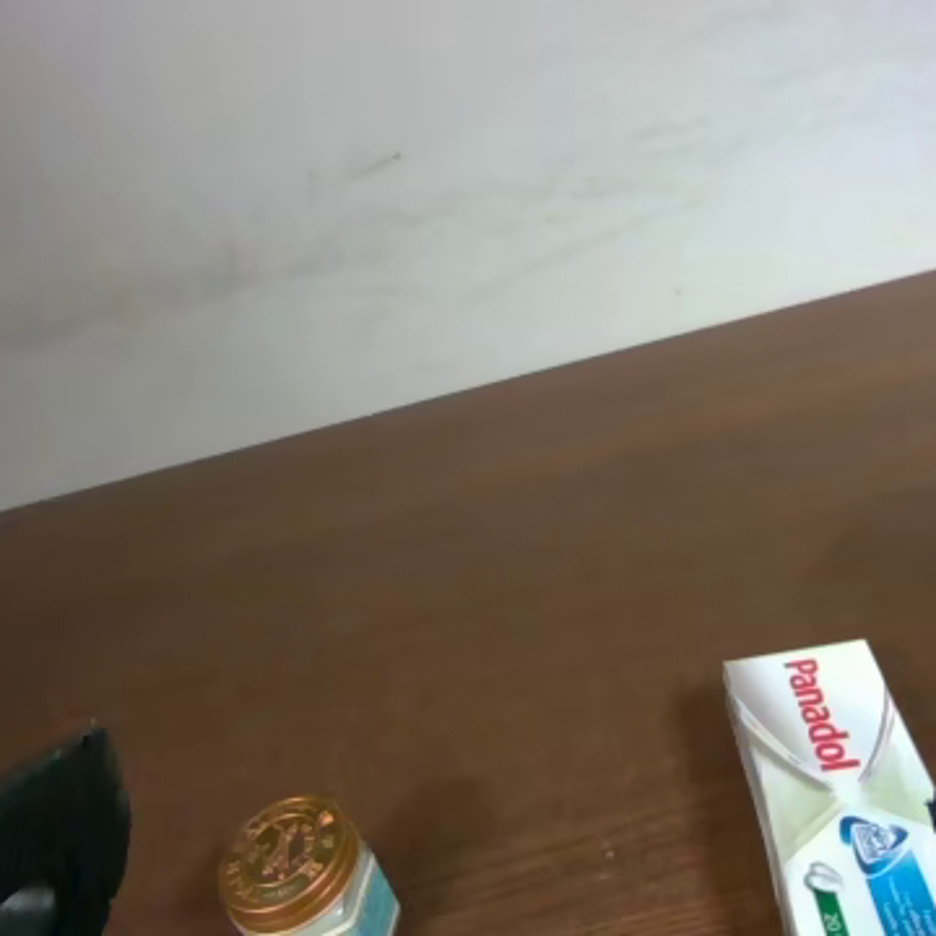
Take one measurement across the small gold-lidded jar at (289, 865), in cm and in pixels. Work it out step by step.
Real span ~ 4.5 cm
Endpoints: (219, 865), (378, 865)
Apparent span = 378 - 219 = 159 px
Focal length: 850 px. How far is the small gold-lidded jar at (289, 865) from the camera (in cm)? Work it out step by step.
Depth = focal length * real span / apparent span = 850 * 4.5 / 159 = 24.1 cm
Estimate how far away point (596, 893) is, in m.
0.267
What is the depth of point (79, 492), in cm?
64.4
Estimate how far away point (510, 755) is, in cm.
32.3
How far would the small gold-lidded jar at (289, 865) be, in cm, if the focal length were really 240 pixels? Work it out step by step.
Depth = focal length * real span / apparent span = 240 * 4.5 / 159 = 6.8 cm
